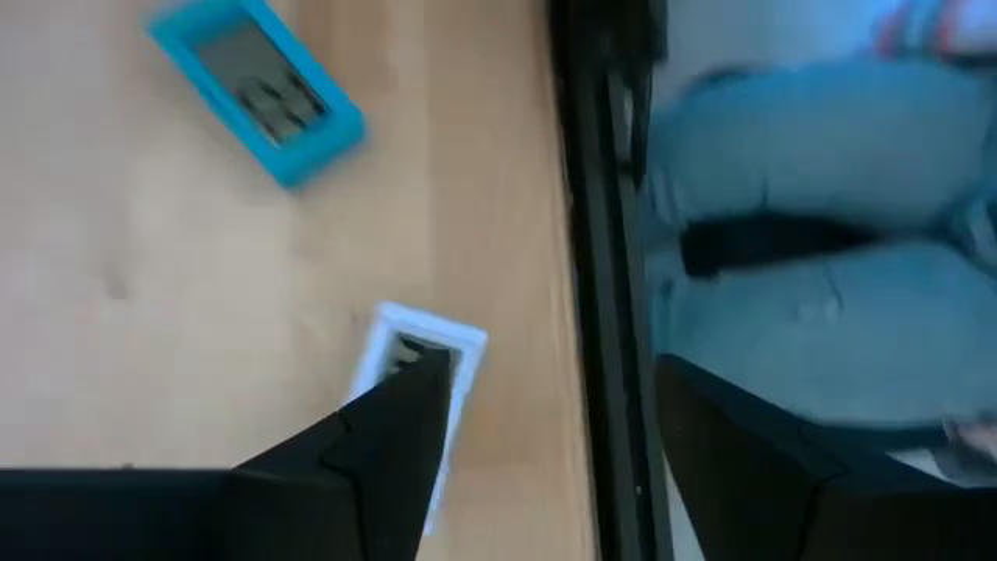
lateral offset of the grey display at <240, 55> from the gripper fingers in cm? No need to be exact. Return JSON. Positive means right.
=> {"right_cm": -10}
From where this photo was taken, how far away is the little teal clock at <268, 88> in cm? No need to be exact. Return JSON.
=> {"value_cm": 16}
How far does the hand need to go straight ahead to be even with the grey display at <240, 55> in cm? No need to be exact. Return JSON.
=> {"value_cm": 8}
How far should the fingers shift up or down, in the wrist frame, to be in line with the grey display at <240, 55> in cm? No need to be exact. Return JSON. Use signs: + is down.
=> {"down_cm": -7}
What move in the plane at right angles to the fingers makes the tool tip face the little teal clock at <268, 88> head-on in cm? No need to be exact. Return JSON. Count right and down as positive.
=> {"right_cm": -9, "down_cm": -6}
